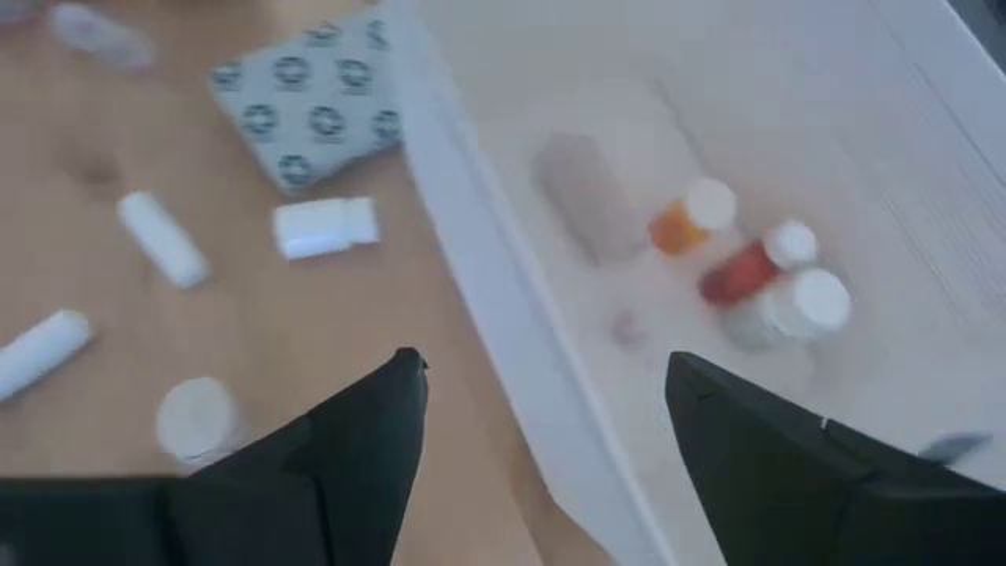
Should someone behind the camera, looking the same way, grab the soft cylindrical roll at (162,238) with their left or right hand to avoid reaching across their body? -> Left.
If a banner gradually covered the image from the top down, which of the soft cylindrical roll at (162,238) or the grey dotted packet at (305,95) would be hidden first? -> The grey dotted packet.
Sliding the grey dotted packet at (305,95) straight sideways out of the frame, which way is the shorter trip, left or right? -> Left.
